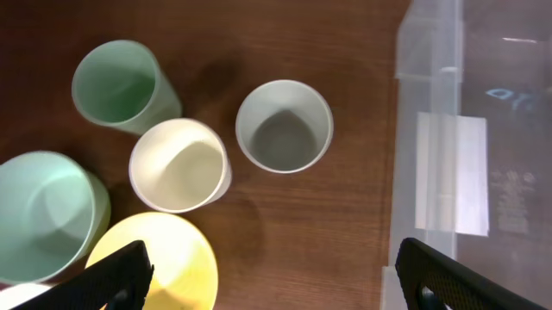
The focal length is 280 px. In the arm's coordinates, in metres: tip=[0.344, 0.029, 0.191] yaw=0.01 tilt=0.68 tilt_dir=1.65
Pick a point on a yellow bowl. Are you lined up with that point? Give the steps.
Yellow bowl: pixel (185, 282)
Spot straight below the gripper: (285, 230)
Offset right in the image: about -0.103 m
Offset up in the image: about -0.054 m
Image right, in the arm's axes = (cos(yaw), sin(yaw)) = (cos(0.01), sin(0.01)) = (1.000, 0.010)
Image up, in the arm's axes = (-sin(yaw), cos(yaw)) = (-0.010, 1.000)
Move = offset right * image right + offset up * image up = -0.103 * (1.000, 0.010) + (-0.054) * (-0.010, 1.000) = (-0.102, -0.055) m
Target = tip + move = (0.344, 0.029) + (-0.102, -0.055) = (0.242, -0.026) m
Distance to move = sqrt((-0.102)^2 + (-0.055)^2) = 0.116 m
Lined up (within 0.02 m)? 0.116 >= 0.02, so no
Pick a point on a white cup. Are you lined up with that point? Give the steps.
White cup: pixel (178, 169)
Spot straight below the gripper: (285, 230)
Offset right in the image: about -0.114 m
Offset up in the image: about 0.062 m
Image right, in the arm's axes = (cos(yaw), sin(yaw)) = (cos(0.01), sin(0.01)) = (1.000, 0.010)
Image up, in the arm's axes = (-sin(yaw), cos(yaw)) = (-0.010, 1.000)
Move = offset right * image right + offset up * image up = -0.114 * (1.000, 0.010) + 0.062 * (-0.010, 1.000) = (-0.115, 0.061) m
Target = tip + move = (0.344, 0.029) + (-0.115, 0.061) = (0.229, 0.090) m
Distance to move = sqrt((-0.115)^2 + 0.061^2) = 0.130 m
Lined up (within 0.02 m)? 0.130 >= 0.02, so no
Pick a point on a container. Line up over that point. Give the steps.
Container: pixel (472, 180)
Spot straight below the gripper: (285, 230)
Offset right in the image: about 0.194 m
Offset up in the image: about 0.052 m
Image right, in the arm's axes = (cos(yaw), sin(yaw)) = (cos(0.01), sin(0.01)) = (1.000, 0.010)
Image up, in the arm's axes = (-sin(yaw), cos(yaw)) = (-0.010, 1.000)
Move = offset right * image right + offset up * image up = 0.194 * (1.000, 0.010) + 0.052 * (-0.010, 1.000) = (0.193, 0.054) m
Target = tip + move = (0.344, 0.029) + (0.193, 0.054) = (0.537, 0.083) m
Distance to move = sqrt(0.193^2 + 0.054^2) = 0.200 m
Lined up already (within 0.02 m)? 0.200 >= 0.02, so no
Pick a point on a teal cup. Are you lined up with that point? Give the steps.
Teal cup: pixel (54, 198)
Spot straight below the gripper: (285, 230)
Offset right in the image: about -0.255 m
Offset up in the image: about 0.030 m
Image right, in the arm's axes = (cos(yaw), sin(yaw)) = (cos(0.01), sin(0.01)) = (1.000, 0.010)
Image up, in the arm's axes = (-sin(yaw), cos(yaw)) = (-0.010, 1.000)
Move = offset right * image right + offset up * image up = -0.255 * (1.000, 0.010) + 0.030 * (-0.010, 1.000) = (-0.255, 0.027) m
Target = tip + move = (0.344, 0.029) + (-0.255, 0.027) = (0.089, 0.056) m
Distance to move = sqrt((-0.255)^2 + 0.027^2) = 0.256 m
Lined up (within 0.02 m)? 0.256 >= 0.02, so no
